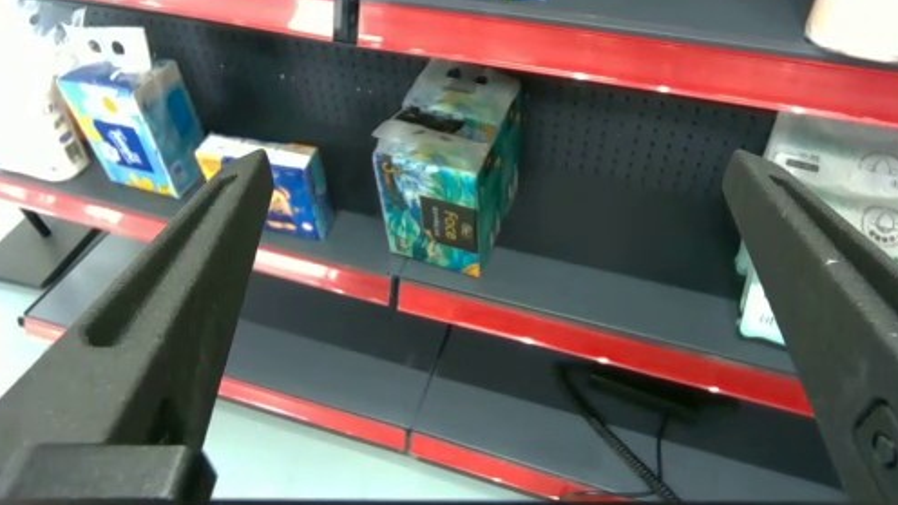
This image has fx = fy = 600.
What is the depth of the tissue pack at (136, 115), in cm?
77.2
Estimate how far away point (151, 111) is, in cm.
76.0
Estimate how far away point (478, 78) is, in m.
0.777
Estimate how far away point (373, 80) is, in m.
0.900
